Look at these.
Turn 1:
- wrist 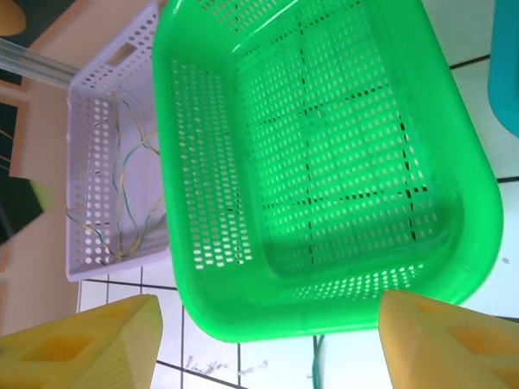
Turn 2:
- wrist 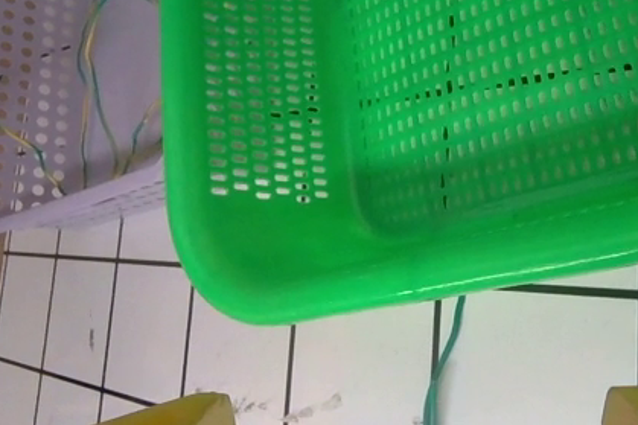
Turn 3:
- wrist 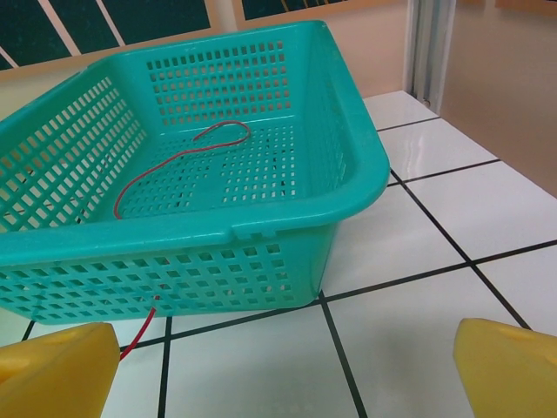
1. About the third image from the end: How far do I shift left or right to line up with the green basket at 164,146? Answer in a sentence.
To line the gripper up with the green basket at 164,146, it needs to move 10.5 centimetres to the left.
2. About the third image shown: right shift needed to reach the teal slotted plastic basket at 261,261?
nope
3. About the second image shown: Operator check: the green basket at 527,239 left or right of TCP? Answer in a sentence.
Relative to the end effector, the green basket at 527,239 falls on the right.
